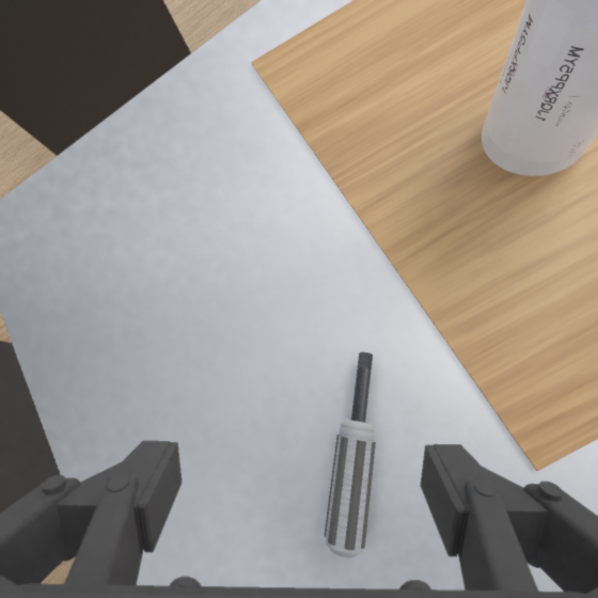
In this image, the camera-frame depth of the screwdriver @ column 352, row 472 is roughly 205 mm.
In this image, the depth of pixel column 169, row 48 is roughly 1368 mm.
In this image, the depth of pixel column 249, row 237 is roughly 293 mm.
